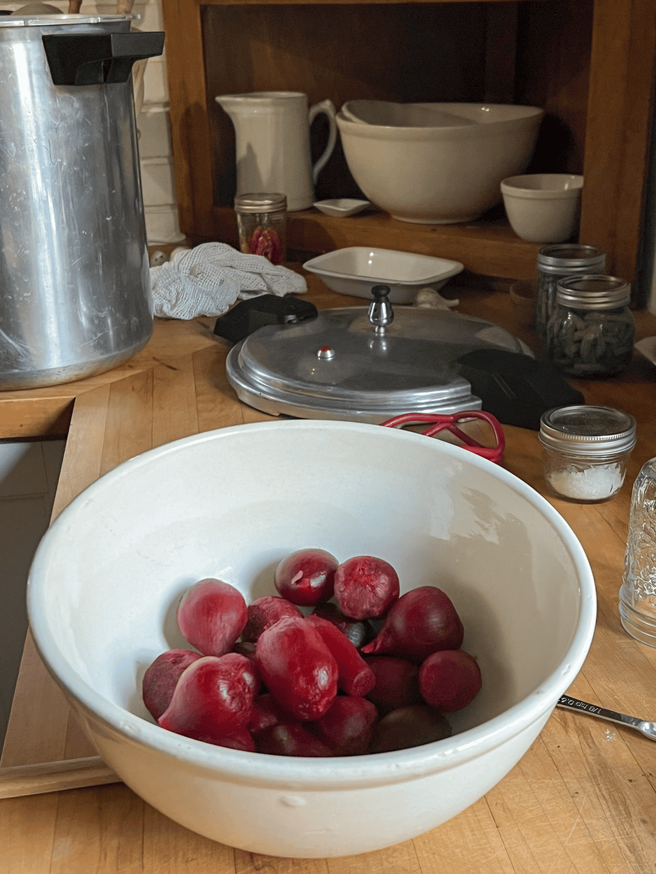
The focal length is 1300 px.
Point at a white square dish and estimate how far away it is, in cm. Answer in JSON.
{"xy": [380, 272], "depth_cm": 168.0}
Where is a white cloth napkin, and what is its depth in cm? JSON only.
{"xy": [215, 282], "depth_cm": 160.8}
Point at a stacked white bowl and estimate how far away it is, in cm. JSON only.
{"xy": [437, 155], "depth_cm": 162.6}
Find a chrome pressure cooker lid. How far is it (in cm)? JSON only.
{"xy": [362, 362], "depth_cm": 135.5}
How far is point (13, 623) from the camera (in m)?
1.54
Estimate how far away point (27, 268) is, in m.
1.30
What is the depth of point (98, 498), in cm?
98.5
